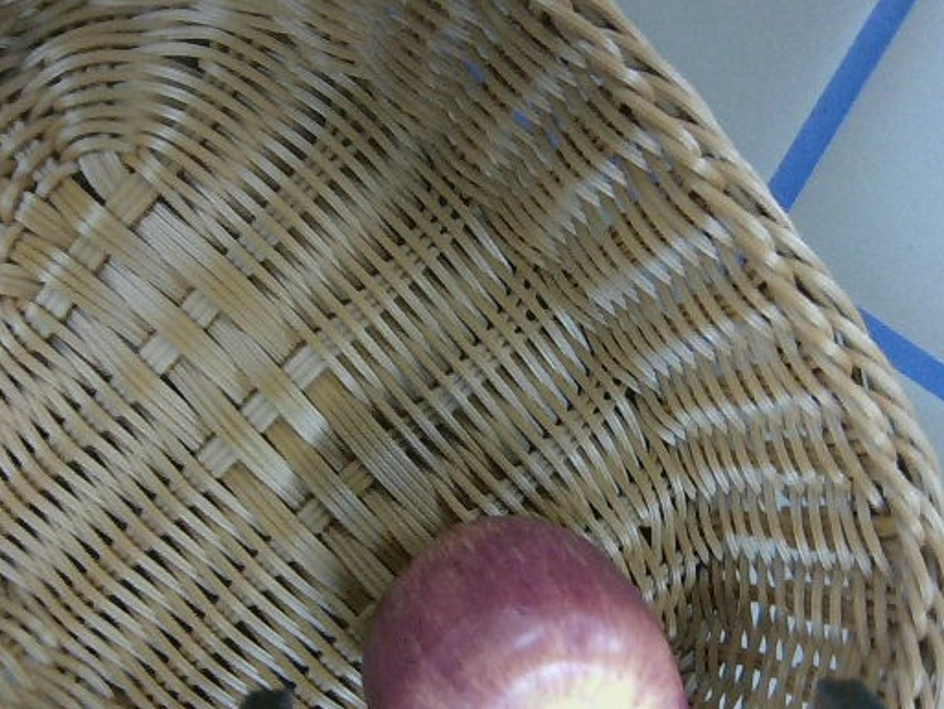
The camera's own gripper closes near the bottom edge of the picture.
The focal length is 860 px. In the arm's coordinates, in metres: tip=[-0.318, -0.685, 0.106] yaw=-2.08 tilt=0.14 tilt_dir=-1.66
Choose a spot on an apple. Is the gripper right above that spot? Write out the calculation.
Apple: pixel (525, 695)
Spot straight below the gripper: (522, 650)
Gap right in the picture ~ 0.000 m
Gap up in the picture ~ -0.009 m
Picture right, in the arm's axes = (cos(yaw), sin(yaw)) = (cos(-2.08), sin(-2.08)) = (-0.487, -0.873)
Picture up, in the arm's axes = (-sin(yaw), cos(yaw)) = (0.873, -0.487)
Move = gap right * picture right + gap up * picture up = 0.000 * (-0.487, -0.873) + (-0.009) * (0.873, -0.487) = (-0.008, 0.004) m
Goal = tip + move = (-0.318, -0.685) + (-0.008, 0.004) = (-0.326, -0.681) m
Distance to move = sqrt((-0.008)**2 + 0.004**2) = 0.009 m
Lined up (within 0.02 m)? 0.009 < 0.02, so yes
